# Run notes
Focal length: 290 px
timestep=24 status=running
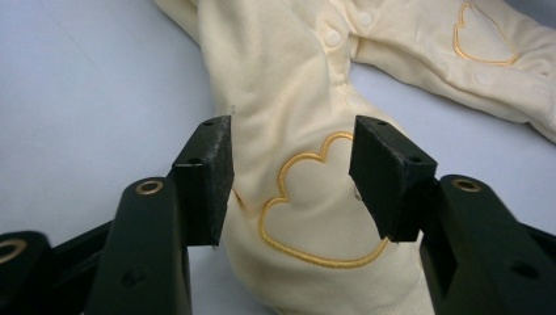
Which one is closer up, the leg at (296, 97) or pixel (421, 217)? pixel (421, 217)
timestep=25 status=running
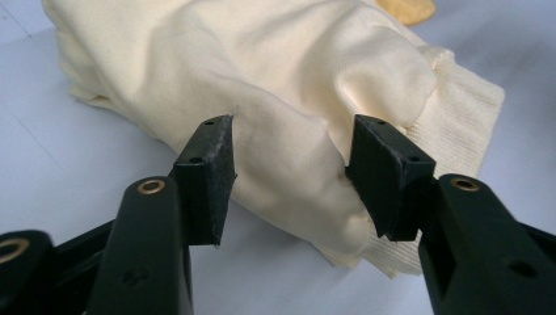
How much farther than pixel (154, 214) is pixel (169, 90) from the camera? 5.8 cm
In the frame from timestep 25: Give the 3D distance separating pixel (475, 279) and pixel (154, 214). 6.8 cm
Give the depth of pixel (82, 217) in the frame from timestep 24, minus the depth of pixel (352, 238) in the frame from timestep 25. 3.1 cm
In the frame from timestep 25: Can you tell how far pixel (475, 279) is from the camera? 5.4 cm
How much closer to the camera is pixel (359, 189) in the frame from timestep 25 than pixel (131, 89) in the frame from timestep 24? 6.9 cm
